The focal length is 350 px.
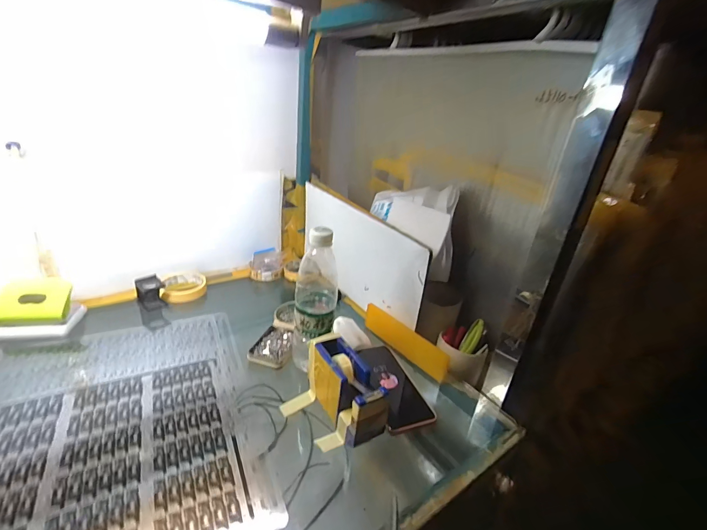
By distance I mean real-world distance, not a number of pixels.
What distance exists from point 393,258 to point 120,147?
65.5 centimetres

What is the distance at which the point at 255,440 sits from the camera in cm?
60.3

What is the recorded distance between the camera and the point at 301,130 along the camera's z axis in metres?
0.804

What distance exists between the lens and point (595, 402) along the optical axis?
1.038m

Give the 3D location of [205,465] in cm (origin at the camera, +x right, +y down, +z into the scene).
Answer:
(-16.8, 22.7, 39.3)

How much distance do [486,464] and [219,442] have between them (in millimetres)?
332

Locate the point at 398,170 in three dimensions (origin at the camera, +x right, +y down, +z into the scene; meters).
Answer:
(0.104, -0.219, 0.807)

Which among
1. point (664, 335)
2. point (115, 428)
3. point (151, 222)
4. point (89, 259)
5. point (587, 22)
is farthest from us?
point (664, 335)

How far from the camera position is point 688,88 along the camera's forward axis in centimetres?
69.3

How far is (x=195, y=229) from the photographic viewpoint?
0.866 m

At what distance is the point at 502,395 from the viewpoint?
520 millimetres

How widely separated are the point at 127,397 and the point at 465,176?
0.640m

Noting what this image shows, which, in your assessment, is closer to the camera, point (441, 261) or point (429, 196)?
point (441, 261)

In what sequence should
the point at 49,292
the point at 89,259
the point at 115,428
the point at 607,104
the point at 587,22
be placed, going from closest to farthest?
the point at 607,104, the point at 115,428, the point at 587,22, the point at 49,292, the point at 89,259

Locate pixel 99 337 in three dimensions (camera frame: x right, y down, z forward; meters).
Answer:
(-0.424, 0.120, 0.580)

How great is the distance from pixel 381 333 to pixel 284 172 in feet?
1.545

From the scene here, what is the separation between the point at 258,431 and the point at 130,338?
26.9cm

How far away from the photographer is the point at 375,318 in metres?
0.655

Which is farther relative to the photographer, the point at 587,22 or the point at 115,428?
the point at 587,22

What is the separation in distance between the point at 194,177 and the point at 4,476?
0.647 metres

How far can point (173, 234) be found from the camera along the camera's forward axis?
84.7 centimetres

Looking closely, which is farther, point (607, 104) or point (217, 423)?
point (217, 423)

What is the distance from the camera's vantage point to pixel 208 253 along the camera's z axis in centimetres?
87.3
